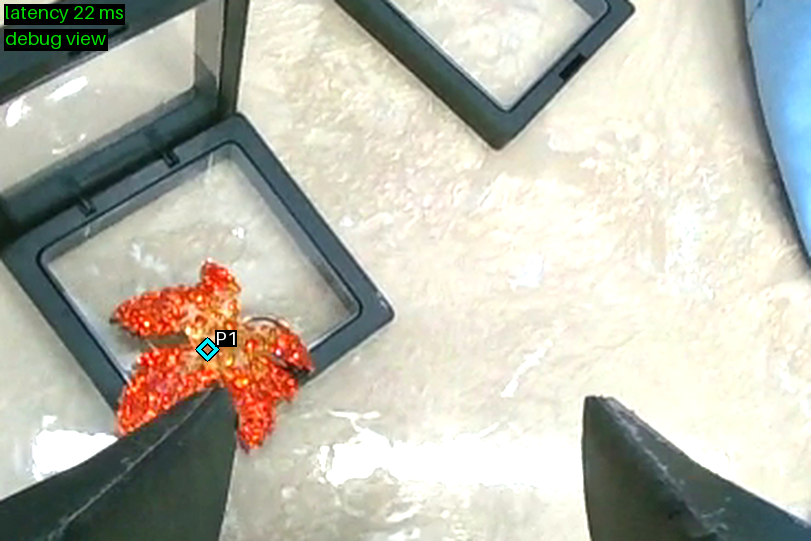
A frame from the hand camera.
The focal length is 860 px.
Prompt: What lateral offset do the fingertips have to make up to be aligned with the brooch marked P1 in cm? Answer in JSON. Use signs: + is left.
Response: {"left_cm": 4.8}

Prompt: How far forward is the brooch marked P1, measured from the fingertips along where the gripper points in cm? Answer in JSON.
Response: {"result_cm": 3.9}

